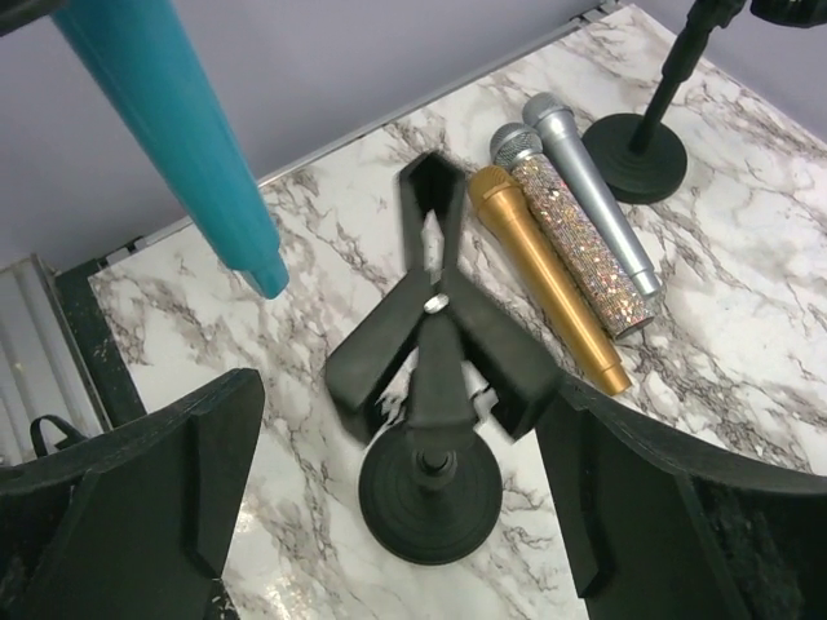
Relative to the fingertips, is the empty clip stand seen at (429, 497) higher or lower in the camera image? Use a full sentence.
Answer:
The empty clip stand seen at (429, 497) is lower in the camera image.
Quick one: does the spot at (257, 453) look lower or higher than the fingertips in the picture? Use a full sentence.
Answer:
In the picture, the spot at (257, 453) appears lower than the fingertips.
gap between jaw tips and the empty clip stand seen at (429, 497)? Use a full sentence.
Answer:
The Euclidean distance from the gripper fingertips to the empty clip stand seen at (429, 497) is 25.5 cm.
